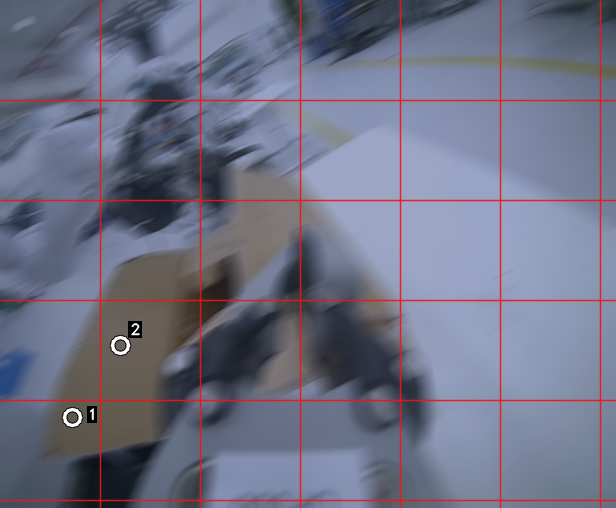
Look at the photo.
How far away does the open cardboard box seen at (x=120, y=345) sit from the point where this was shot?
27.2 cm, roughly.

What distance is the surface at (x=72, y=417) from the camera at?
About 21.0 cm.

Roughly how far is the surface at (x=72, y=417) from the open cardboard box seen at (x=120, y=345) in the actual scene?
Straight line: 8.1 cm.

